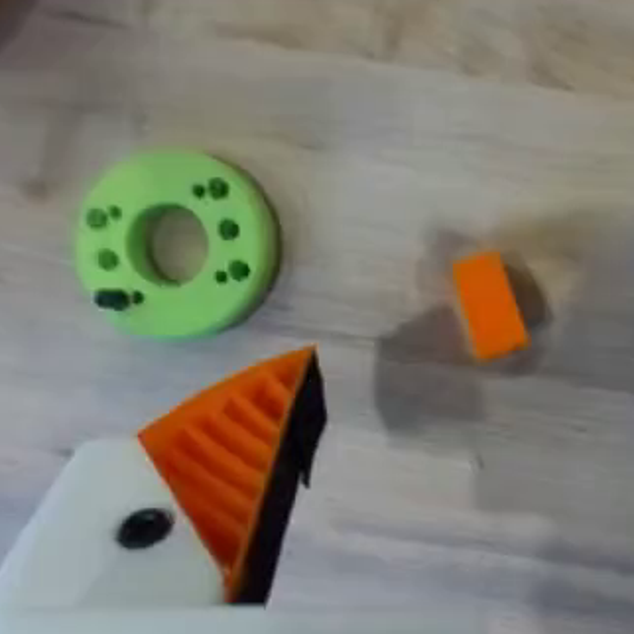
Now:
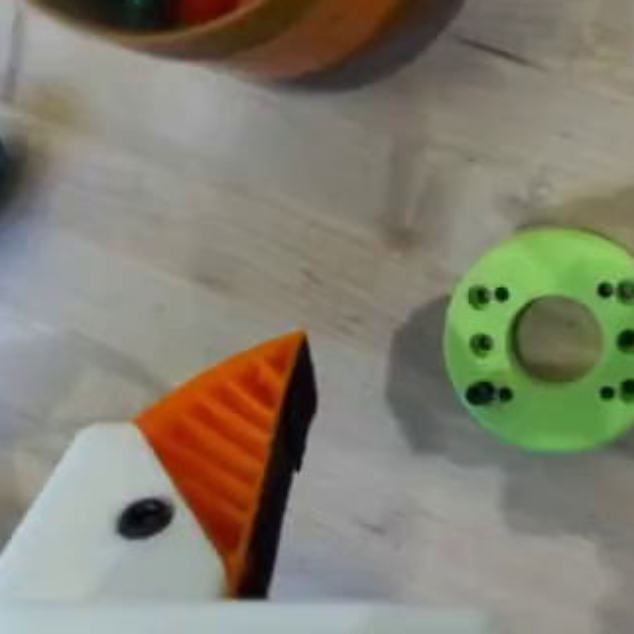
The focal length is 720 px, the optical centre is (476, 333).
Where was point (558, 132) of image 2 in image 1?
[147, 76]
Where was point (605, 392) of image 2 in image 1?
[219, 277]
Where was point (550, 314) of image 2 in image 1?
[171, 226]
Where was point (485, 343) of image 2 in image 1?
[113, 259]
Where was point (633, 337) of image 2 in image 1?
[234, 228]
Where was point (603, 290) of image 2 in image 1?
[197, 191]
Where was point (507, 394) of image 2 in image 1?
[138, 297]
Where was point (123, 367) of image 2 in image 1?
out of view
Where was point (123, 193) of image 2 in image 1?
out of view
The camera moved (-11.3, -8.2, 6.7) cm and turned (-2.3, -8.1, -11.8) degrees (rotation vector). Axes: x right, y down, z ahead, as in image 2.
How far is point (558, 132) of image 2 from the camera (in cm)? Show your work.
In image 1: (147, 76)
Lens distortion: small
With the camera's turn undone = (147, 76) rotated by (2.3, 8.1, 11.8) degrees = (318, 6)
Disparity in x = 318 - 558 = -240 px
Pixels from centre = 318 - 476 = -158 px
Depth = (focal length * move right - pixels from centre * move ahead) / disparity = (720 * (-11.3) - (-158) * 6.7) / (-240) = (-8136 - (-1058.6)) / (-240) = -7077.4 / (-240) = 29.5 cm
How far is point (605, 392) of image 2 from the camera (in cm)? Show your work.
In image 1: (219, 277)
Lens distortion: small
With the camera's turn undone = (219, 277) rotated by (2.3, 8.1, 11.8) degrees = (346, 211)
Disparity in x = 346 - 605 = -259 px
Pixels from centre = 346 - 476 = -130 px
Depth = (focal length * move right - pixels from centre * move ahead) / disparity = (720 * (-11.3) - (-130) * 6.7) / (-259) = (-8136 - (-871)) / (-259) = -7265 / (-259) = 28.1 cm
